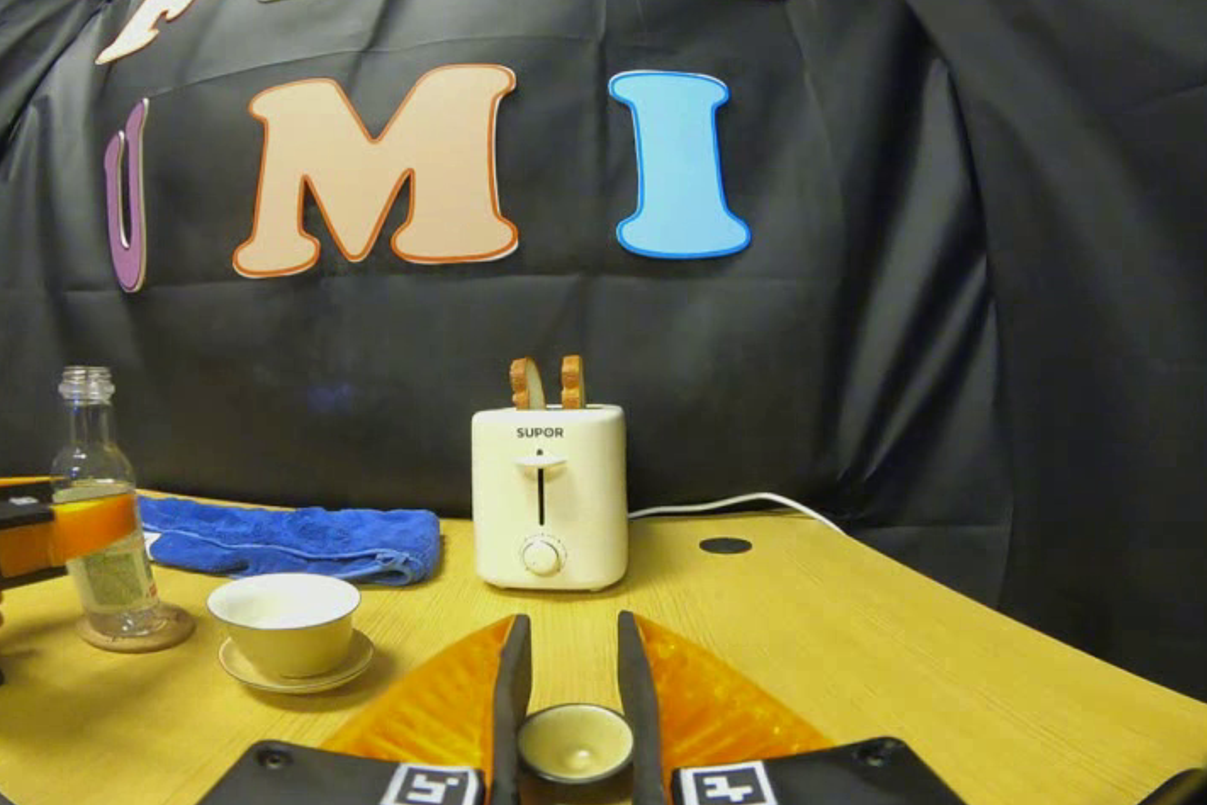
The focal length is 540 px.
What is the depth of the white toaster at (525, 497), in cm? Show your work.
Physical size ≈ 12.8 cm
Edges: (472, 497), (625, 497)
Size in pixels = 625 - 472 = 153 px
Depth = focal length · physical size / size in pixels = 540 · 12.8 / 153 = 45.2 cm
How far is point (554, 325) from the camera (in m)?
0.65
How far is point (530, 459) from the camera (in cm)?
42.1
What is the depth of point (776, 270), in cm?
63.4
